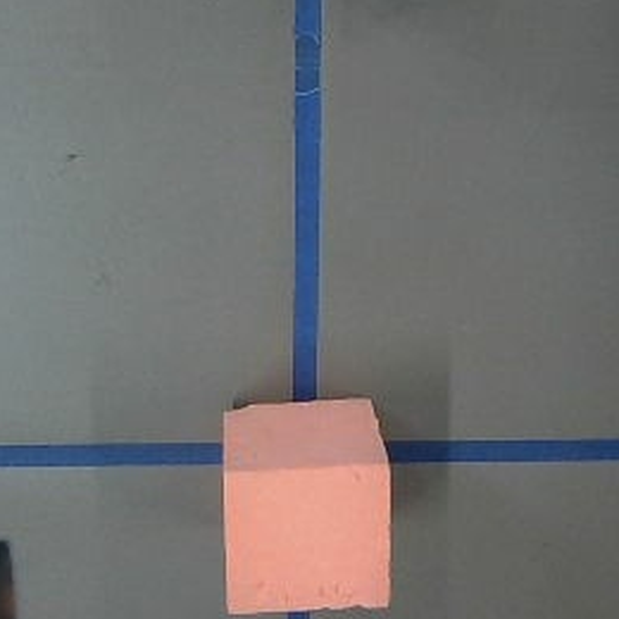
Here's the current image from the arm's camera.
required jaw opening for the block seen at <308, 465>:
0.059 metres
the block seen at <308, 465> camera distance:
0.401 metres
